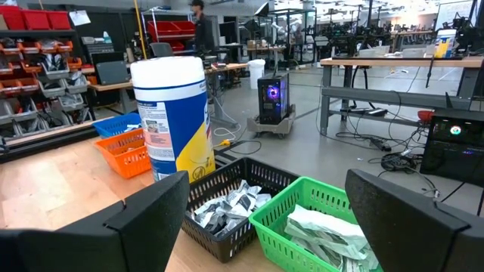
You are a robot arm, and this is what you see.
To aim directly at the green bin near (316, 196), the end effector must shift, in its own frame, down.
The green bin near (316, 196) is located 9.1 inches from the end effector's fingertips.
